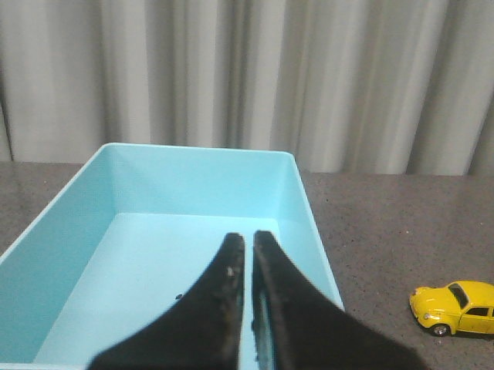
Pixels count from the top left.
Taking x to grow rightward, would the offset dx = x_object - x_centre for the blue box near (134, 227) be negative or positive? negative
Were the photo reflected across its horizontal midline, where would the yellow beetle end up, left or right? right
If every pixel's y were replaced by height minus y, which side would the yellow beetle land on, left or right? right
